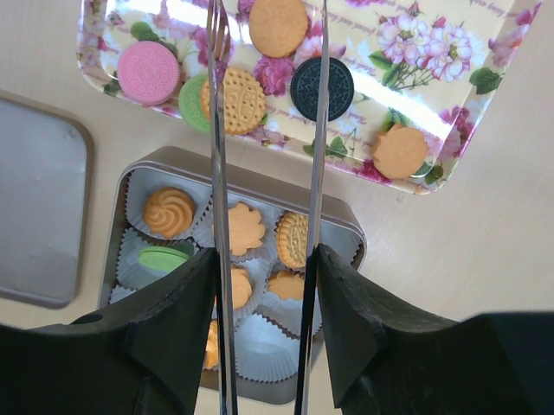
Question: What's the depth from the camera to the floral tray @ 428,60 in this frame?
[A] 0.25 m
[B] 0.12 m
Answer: [A] 0.25 m

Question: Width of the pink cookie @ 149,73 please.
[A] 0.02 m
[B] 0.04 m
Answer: [B] 0.04 m

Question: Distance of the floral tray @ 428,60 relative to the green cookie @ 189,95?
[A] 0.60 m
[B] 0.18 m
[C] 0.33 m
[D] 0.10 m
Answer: [B] 0.18 m

